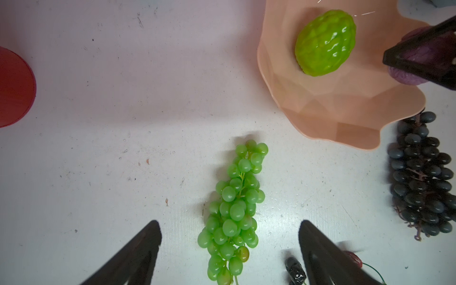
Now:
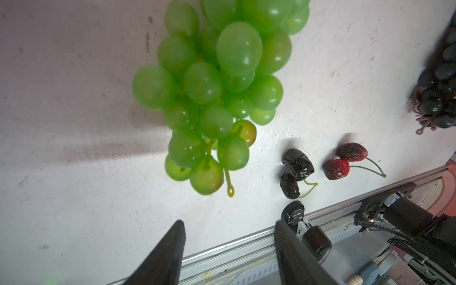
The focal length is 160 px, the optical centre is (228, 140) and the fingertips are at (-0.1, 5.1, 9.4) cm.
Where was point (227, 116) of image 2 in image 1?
[230, 248]
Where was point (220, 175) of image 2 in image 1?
[230, 278]
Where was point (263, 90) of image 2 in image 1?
[245, 235]
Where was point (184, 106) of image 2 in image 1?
[214, 244]
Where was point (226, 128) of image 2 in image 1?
[230, 254]
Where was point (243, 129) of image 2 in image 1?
[241, 251]
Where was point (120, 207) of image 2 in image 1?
out of view
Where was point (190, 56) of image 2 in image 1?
[216, 224]
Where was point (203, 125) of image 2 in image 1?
[221, 253]
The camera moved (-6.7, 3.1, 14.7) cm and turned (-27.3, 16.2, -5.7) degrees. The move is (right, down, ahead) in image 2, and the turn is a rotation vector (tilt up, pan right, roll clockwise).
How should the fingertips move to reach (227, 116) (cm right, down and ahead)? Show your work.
Same point in image 1: (230, 248)
Lens distortion: small
With the camera's turn undone = (230, 248) rotated by (27.3, -16.2, 5.7) degrees = (181, 158)
Disparity in x = 181 − 227 = -46 px
Pixels from centre = 181 − 228 = -47 px
Depth = (focal length × move right − pixels from centre × move ahead) ÷ disparity = (160 × (-6.7) − (-47) × 14.7) ÷ (-46) = (-1072 − (-690.9)) ÷ (-46) = -381.1 ÷ (-46) = 8.3 cm
Right of the camera = (x − centre x) × depth ÷ focal length = (227 − 228) × 8.3 ÷ 160 = -0.1 cm
Down from the camera = (y − centre y) × depth ÷ focal length = (116 − 140) × 8.3 ÷ 160 = -1.2 cm
Offset = (right, down, depth) − fingertips = (-0.1, -1.2, 8.3) − (-0.1, 5.1, 9.4) = (0.0, -6.3, -1.1) cm
Would the fingertips close on that exact spot? no
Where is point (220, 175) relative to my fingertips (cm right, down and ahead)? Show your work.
Same point in image 1: (230, 278)
Lens distortion: small
With the camera's turn undone = (230, 278) rotated by (27.3, -16.2, 5.7) degrees = (180, 179)
Disparity in x = 180 − 220 = -40 px
Pixels from centre = 180 − 228 = -48 px
Depth = (focal length × move right − pixels from centre × move ahead) ÷ disparity = (160 × (-6.7) − (-48) × 14.7) ÷ (-40) = (-1072 − (-705.6)) ÷ (-40) = -366.4 ÷ (-40) = 9.2 cm
Right of the camera = (x − centre x) × depth ÷ focal length = (220 − 228) × 9.2 ÷ 160 = -0.5 cm
Down from the camera = (y − centre y) × depth ÷ focal length = (175 − 140) × 9.2 ÷ 160 = 2.0 cm
Offset = (right, down, depth) − fingertips = (-0.5, 2.0, 9.2) − (-0.1, 5.1, 9.4) = (-0.4, -3.1, -0.2) cm
Would the fingertips close on that exact spot? no
